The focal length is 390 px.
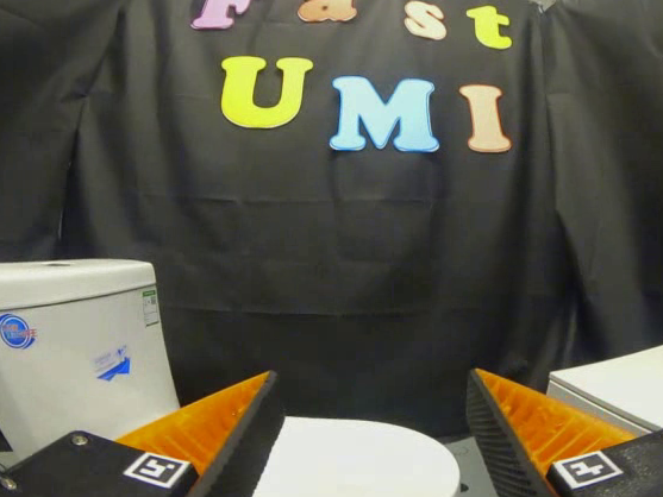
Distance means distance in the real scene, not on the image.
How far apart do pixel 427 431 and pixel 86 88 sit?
1.82m

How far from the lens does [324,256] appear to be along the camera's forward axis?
1181mm

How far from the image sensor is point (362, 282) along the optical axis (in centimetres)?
117.7

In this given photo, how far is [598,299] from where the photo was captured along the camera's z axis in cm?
84.5

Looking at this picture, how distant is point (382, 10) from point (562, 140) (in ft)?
3.16

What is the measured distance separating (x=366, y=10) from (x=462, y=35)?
0.43 meters

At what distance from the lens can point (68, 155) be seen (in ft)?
3.54

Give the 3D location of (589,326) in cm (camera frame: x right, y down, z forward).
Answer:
(67.1, 25.8, 85.5)

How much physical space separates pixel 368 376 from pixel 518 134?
1.11 metres

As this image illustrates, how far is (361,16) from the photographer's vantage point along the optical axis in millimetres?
1315

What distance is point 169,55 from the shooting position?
1196 millimetres

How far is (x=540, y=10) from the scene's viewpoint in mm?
1352

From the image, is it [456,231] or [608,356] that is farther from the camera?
[456,231]

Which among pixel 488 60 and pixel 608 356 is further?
pixel 488 60

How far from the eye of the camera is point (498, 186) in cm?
123.3

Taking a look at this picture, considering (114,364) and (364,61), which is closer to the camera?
(114,364)

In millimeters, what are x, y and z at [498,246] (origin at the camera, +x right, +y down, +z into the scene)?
(549, 0, 1210)
